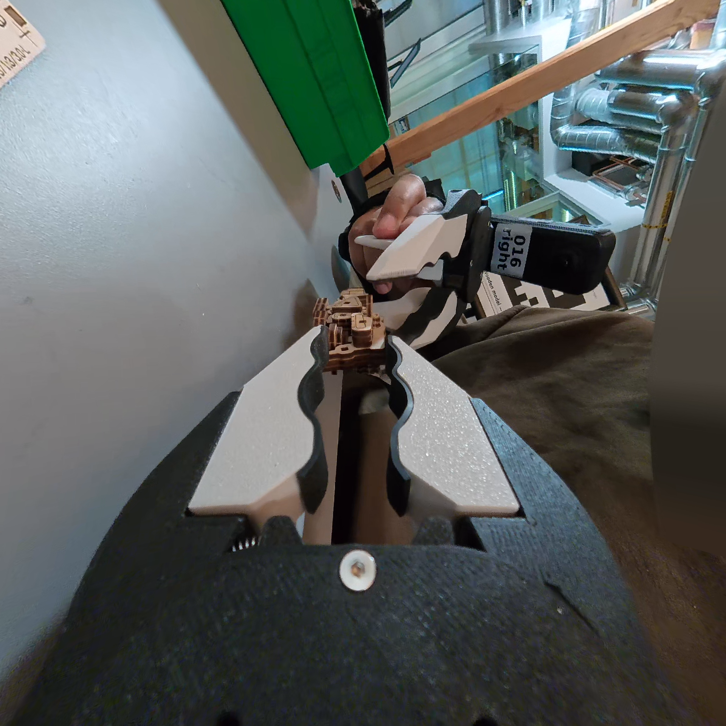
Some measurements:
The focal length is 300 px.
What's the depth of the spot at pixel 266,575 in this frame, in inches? 1.9 in
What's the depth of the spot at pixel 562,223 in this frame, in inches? 8.9 in
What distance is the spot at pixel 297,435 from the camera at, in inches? 3.1 in
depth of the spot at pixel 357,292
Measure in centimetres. 20.2 cm
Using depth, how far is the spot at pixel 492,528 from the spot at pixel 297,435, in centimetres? 4.9 cm
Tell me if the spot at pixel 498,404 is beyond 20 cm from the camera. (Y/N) Y
